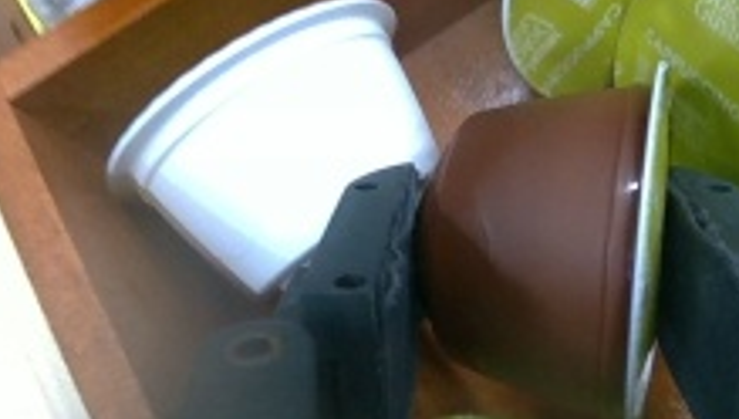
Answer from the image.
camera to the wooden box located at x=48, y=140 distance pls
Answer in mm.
114 mm
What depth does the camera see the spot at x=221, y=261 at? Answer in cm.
11.2 cm
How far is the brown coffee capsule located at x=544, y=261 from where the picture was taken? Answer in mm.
76 mm
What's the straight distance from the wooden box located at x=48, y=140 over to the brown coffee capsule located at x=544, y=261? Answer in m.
0.076 m
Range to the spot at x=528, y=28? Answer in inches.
4.6 in
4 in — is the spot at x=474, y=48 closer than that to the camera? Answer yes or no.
no
